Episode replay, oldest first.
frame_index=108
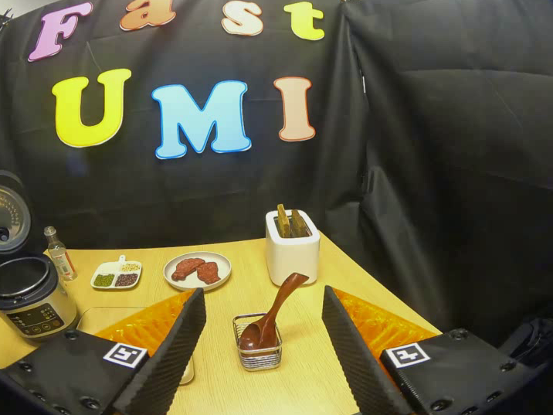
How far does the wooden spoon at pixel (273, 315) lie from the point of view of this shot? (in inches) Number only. 15.7
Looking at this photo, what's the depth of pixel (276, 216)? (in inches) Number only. 27.4
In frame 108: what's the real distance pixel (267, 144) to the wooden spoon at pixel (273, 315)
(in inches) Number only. 28.2
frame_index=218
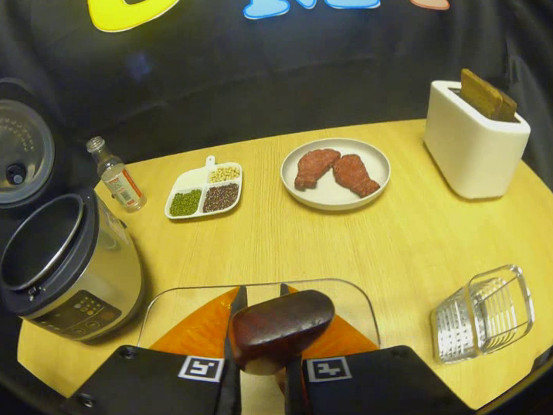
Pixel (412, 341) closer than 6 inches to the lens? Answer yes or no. no
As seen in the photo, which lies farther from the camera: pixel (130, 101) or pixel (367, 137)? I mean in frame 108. pixel (367, 137)
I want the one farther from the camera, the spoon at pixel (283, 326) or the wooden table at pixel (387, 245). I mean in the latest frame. wooden table
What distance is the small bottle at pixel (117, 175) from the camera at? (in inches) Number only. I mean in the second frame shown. 17.3
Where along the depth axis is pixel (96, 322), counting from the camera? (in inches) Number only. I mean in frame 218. 9.1
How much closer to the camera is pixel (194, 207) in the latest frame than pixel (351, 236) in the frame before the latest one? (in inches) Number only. 24.3
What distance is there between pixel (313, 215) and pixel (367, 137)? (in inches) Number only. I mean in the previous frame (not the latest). 18.3
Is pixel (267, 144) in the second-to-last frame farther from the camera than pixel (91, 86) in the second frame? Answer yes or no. yes
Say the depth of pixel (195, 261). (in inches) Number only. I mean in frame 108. 28.2
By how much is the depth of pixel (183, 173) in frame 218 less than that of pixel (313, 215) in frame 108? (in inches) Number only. 19.8
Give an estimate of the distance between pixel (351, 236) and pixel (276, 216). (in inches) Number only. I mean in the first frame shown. 20.6
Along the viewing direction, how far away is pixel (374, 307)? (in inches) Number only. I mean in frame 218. 10.8
